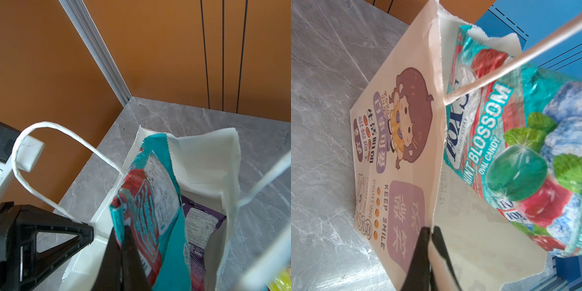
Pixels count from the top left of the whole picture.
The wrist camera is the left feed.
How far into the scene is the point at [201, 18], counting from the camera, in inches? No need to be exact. The depth is 14 in.
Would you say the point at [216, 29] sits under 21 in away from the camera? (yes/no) yes
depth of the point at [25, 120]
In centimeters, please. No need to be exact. 43 cm.
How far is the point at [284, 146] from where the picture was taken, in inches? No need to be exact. Somewhere near 17 in.
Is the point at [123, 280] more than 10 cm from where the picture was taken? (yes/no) no
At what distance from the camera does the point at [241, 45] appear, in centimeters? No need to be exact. 36 cm, roughly.
